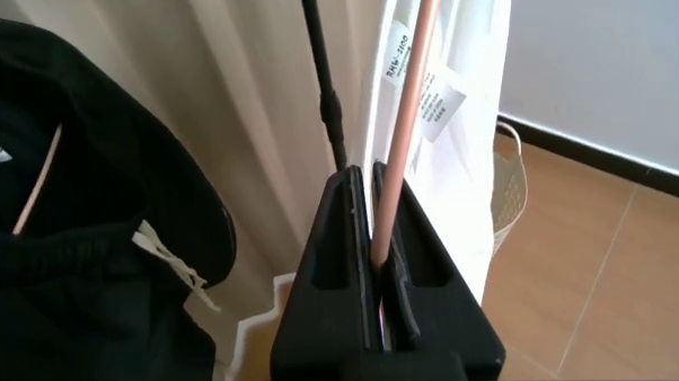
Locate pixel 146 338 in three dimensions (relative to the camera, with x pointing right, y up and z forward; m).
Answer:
(-0.182, -0.140, 0.337)

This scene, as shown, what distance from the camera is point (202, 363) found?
514 mm

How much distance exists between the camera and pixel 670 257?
1089 millimetres

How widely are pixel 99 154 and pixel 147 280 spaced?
4.94 inches

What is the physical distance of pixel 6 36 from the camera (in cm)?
29.3

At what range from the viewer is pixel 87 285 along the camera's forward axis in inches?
10.98

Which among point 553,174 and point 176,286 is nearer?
point 176,286

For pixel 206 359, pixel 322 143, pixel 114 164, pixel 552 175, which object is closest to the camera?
pixel 114 164

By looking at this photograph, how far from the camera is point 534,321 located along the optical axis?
1.049 m

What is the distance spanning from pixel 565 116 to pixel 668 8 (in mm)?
428

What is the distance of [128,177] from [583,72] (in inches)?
52.46

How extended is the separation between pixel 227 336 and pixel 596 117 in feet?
4.553

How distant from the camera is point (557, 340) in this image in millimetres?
1005

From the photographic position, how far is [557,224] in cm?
123.3

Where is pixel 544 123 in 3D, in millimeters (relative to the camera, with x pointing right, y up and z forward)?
(779, 256, 1383)

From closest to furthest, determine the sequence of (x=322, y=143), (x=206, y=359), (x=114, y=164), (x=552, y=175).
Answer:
(x=114, y=164)
(x=206, y=359)
(x=322, y=143)
(x=552, y=175)

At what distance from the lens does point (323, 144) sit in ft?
3.171

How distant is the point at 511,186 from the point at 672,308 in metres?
0.538

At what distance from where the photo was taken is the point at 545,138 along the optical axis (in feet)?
4.624

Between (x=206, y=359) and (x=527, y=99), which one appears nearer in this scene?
(x=206, y=359)

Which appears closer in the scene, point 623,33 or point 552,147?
point 623,33

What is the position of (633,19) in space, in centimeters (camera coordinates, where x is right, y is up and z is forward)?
(79.8, 46.5, 98.7)

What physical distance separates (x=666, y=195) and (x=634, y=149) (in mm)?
196
